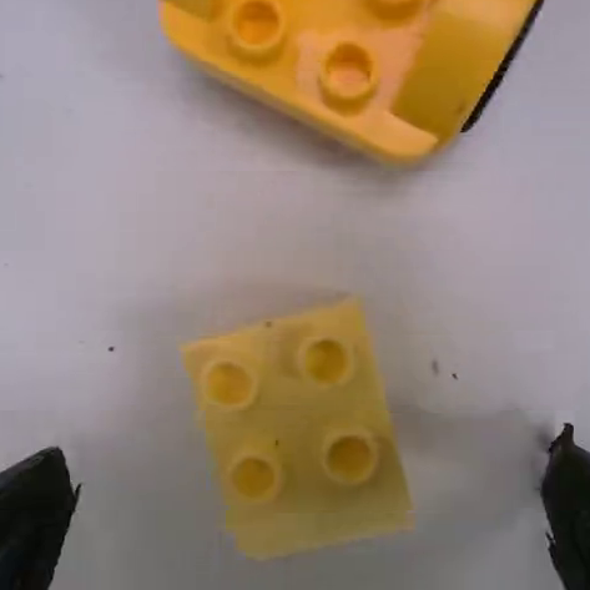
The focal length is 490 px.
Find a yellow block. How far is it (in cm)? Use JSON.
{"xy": [293, 412], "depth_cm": 8.4}
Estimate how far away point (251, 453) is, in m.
0.083
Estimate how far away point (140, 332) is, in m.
0.107
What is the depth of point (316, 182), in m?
0.102
